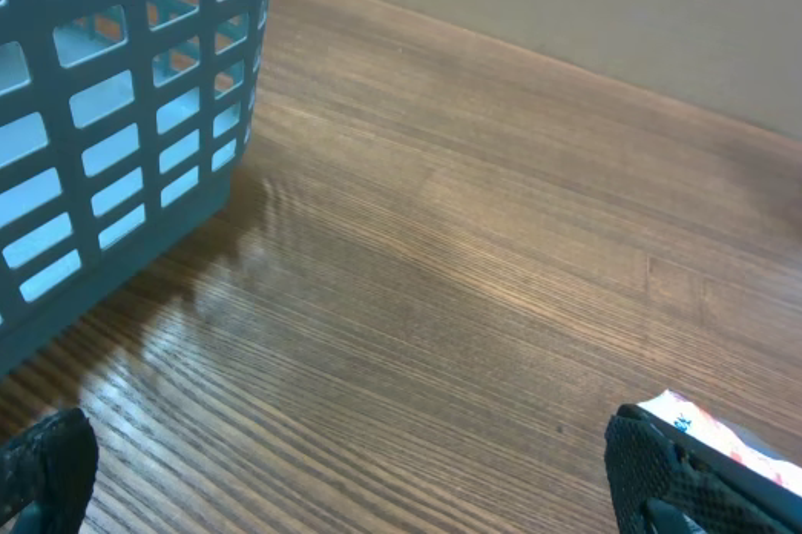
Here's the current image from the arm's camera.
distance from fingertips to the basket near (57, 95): 0.137 m
